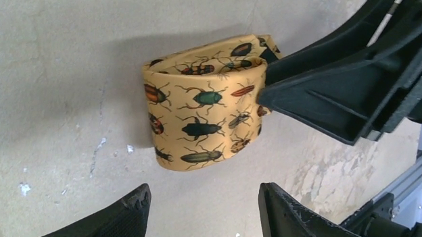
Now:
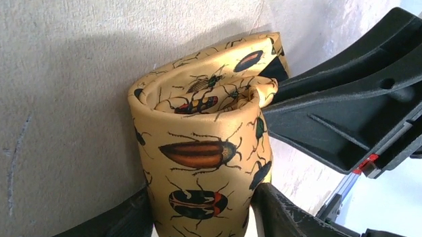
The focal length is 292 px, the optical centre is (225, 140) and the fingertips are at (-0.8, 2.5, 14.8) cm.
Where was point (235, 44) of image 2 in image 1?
[228, 39]
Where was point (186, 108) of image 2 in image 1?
[188, 71]
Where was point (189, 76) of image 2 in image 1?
[194, 56]
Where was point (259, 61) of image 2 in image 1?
[251, 51]
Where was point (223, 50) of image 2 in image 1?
[218, 42]
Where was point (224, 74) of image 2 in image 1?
[222, 57]
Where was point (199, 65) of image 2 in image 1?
[201, 50]
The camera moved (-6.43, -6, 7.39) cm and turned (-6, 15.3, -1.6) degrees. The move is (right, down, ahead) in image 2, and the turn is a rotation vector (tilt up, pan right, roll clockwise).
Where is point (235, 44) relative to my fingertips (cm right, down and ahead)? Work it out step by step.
Same point in image 1: (228, 39)
Lens distortion: small
With the camera's turn undone = (228, 39) rotated by (6, -15.3, 1.6) degrees = (150, -2)
Parallax in x = 150 - 235 = -85 px
Pixels from centre = 150 - 225 = -75 px
Depth = (focal length * move right - pixels from centre * move ahead) / parallax = (292 * (-6.43) - (-75) * 7.39) / (-85) = (-1877.56 - (-554.25)) / (-85) = -1323.31 / (-85) = 15.6 cm
Right of the camera = (x - centre x) * depth / focal length = (235 - 225) * 15.6 / 292 = 0.5 cm
Down from the camera = (y - centre y) * depth / focal length = (44 - 140) * 15.6 / 292 = -5.1 cm
From the fingertips = (right, down, depth) - fingertips = (0.5, -5.1, 15.6) - (-0.8, 2.5, 14.8) = (1.3, -7.6, 0.8) cm
If I closed now, would that point be between the fingertips? no
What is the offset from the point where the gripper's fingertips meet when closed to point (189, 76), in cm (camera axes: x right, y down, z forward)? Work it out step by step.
Same point in image 1: (194, 56)
Lens distortion: small
With the camera's turn undone = (194, 56) rotated by (6, -15.3, 1.6) degrees = (111, 12)
Parallax in x = 111 - 189 = -78 px
Pixels from centre = 111 - 225 = -114 px
Depth = (focal length * move right - pixels from centre * move ahead) / parallax = (292 * (-6.43) - (-114) * 7.39) / (-78) = (-1877.56 - (-842.46)) / (-78) = -1035.1 / (-78) = 13.3 cm
Right of the camera = (x - centre x) * depth / focal length = (189 - 225) * 13.3 / 292 = -1.6 cm
Down from the camera = (y - centre y) * depth / focal length = (76 - 140) * 13.3 / 292 = -2.9 cm
From the fingertips = (right, down, depth) - fingertips = (-1.6, -2.9, 13.3) - (-0.8, 2.5, 14.8) = (-0.8, -5.4, -1.5) cm
If I closed now, would that point be between the fingertips? no
